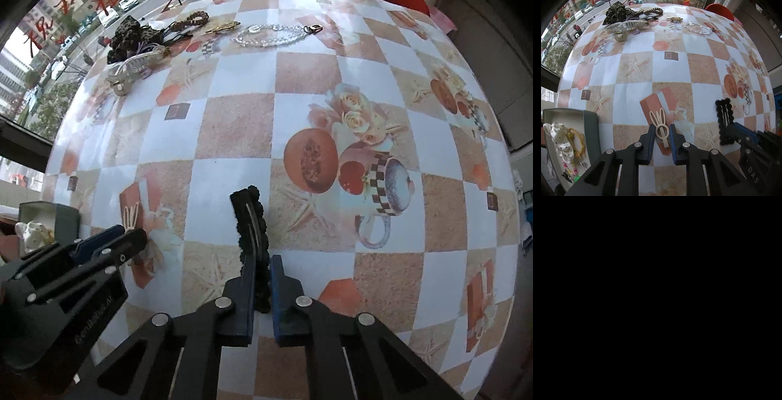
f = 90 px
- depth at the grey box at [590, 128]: 0.104 m
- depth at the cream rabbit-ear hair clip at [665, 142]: 0.124 m
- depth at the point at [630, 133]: 0.129 m
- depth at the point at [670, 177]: 0.118 m
